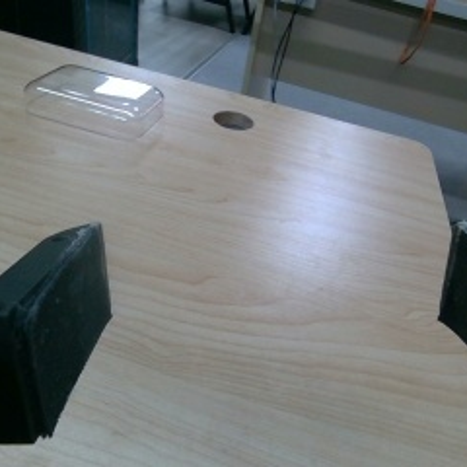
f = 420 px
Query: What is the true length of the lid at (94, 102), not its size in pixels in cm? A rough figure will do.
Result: About 13 centimetres.
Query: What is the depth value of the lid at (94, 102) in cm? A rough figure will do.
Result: That's 43 centimetres.
